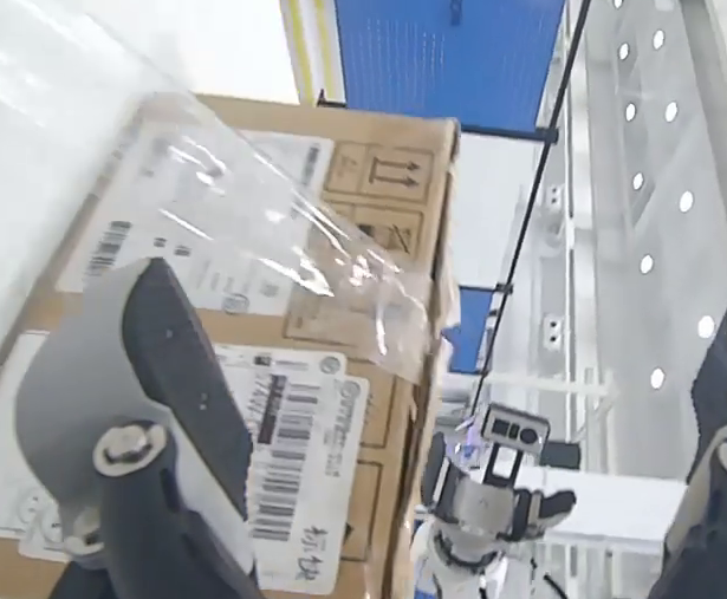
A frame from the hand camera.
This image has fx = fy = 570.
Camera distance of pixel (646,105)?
Looks like 26.4 ft.
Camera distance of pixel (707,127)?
Looks like 23.4 ft.
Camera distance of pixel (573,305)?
Looks like 25.1 ft.
